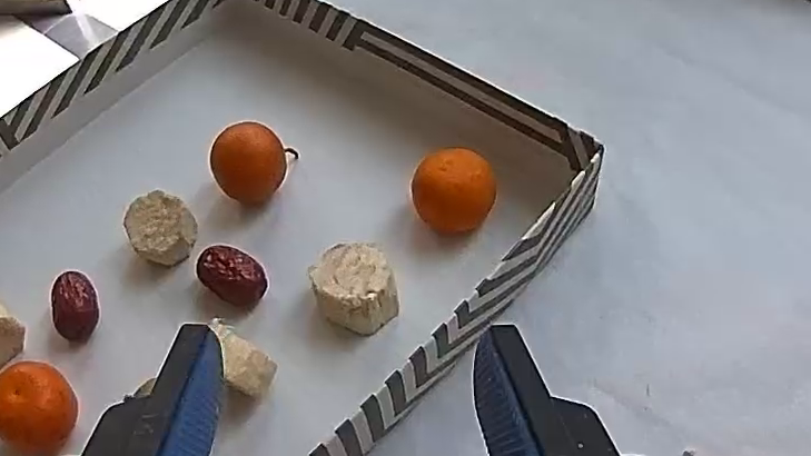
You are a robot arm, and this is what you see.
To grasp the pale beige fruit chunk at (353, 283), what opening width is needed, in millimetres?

27 mm

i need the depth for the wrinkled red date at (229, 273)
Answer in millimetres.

249 mm

